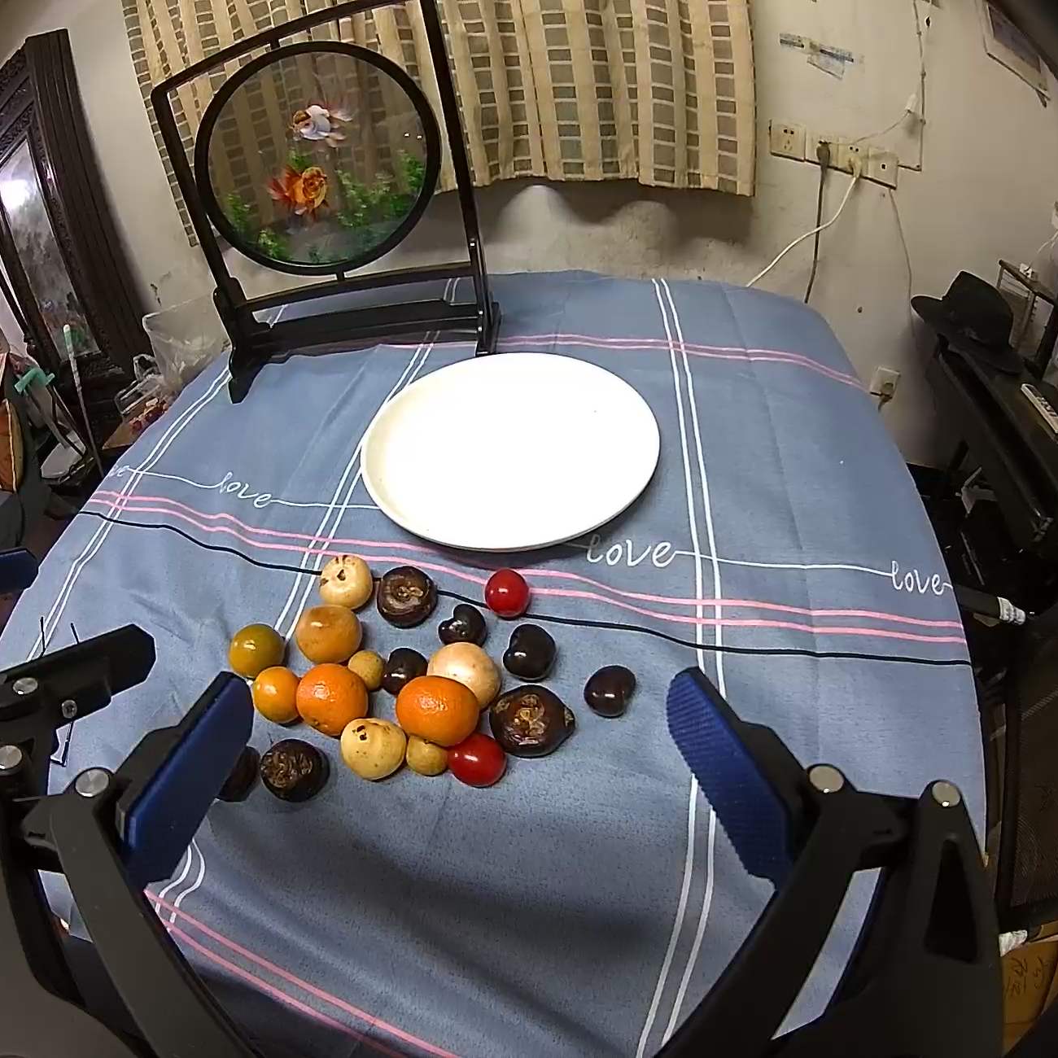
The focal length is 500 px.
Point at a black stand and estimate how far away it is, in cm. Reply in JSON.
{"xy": [257, 343], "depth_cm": 63.4}
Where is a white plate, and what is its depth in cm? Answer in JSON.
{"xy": [506, 449], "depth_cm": 44.8}
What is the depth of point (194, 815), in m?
0.07
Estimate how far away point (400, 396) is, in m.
0.48
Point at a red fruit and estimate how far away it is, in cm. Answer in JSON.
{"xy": [478, 758], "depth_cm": 25.7}
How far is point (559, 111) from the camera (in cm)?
71.6
